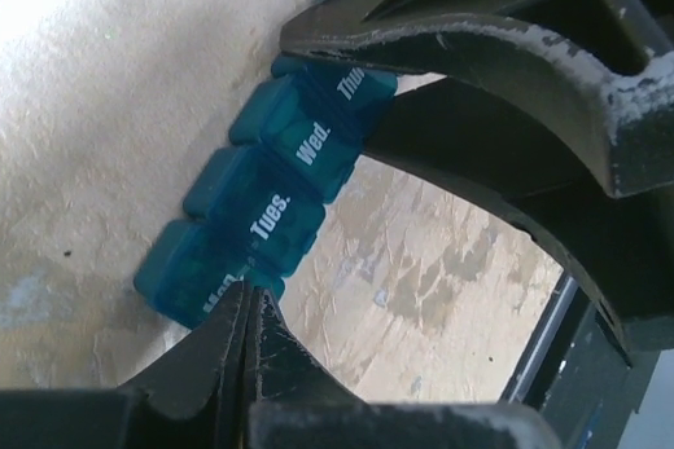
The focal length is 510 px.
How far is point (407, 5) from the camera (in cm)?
13.1
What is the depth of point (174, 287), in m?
0.15
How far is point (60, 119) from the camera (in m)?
0.14
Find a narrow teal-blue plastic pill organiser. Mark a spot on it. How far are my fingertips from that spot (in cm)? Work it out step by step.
Where the fingertips would meet: pixel (251, 294), depth ≈ 14.8 cm
Narrow teal-blue plastic pill organiser: pixel (254, 201), depth ≈ 15.5 cm
Forward = object depth - fingertip depth = 15.5 - 14.8 = 0.7 cm
Right of the fingertips ≈ 0.1 cm
Down from the fingertips ≈ -2.7 cm
Total distance = √(forward² + right² + down²) = √(0.7² + 0.1² + (-2.7)²) = 2.8 cm
